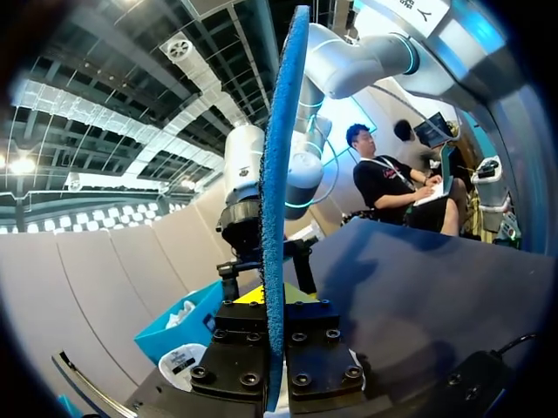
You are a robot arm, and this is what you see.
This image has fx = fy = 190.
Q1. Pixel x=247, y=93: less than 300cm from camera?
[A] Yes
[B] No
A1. [B]

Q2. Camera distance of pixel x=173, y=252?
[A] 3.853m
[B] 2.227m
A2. [B]

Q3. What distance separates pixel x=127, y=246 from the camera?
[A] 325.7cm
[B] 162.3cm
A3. [B]

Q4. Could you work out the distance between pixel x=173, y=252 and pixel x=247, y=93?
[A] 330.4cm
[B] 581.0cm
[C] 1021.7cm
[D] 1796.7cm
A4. [B]

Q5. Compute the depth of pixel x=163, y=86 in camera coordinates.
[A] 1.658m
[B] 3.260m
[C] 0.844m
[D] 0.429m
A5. [B]

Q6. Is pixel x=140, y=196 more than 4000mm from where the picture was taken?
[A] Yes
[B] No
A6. [A]

